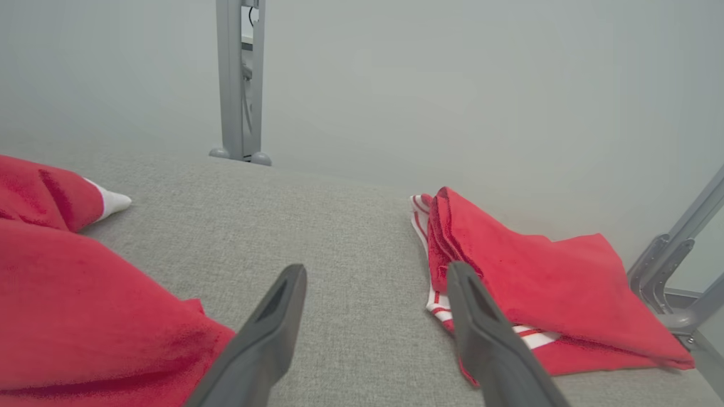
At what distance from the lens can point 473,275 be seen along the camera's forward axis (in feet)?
0.301

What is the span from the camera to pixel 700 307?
2.388 ft

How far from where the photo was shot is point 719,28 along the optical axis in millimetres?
586

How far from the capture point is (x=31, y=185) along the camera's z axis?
0.667 feet

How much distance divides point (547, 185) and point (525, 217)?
0.082 metres

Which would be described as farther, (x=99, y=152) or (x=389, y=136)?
(x=389, y=136)

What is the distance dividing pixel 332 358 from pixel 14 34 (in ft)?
2.563

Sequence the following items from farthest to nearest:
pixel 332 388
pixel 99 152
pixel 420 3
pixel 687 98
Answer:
pixel 687 98
pixel 420 3
pixel 99 152
pixel 332 388

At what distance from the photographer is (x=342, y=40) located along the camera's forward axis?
617 millimetres

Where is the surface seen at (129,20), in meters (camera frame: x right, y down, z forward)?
(-0.371, -0.292, 0.593)

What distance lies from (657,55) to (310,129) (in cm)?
62.9

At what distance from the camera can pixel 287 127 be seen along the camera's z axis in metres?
0.694

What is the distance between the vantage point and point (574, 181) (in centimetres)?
73.4

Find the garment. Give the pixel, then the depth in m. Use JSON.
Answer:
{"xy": [1, 278], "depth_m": 0.136}

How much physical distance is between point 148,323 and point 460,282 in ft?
0.384

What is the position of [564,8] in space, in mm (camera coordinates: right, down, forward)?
(326, -313, 585)

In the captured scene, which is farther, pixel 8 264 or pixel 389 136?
pixel 389 136

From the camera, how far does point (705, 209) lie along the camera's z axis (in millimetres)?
749
